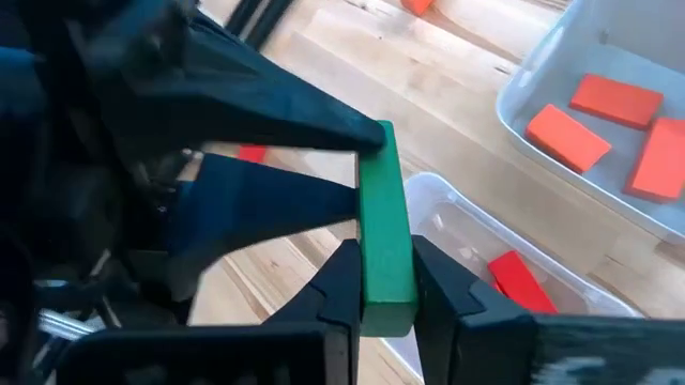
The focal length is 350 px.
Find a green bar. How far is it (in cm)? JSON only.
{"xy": [385, 214], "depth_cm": 10.1}
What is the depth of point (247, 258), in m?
0.46
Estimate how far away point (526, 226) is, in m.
0.33
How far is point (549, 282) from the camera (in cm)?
31.1
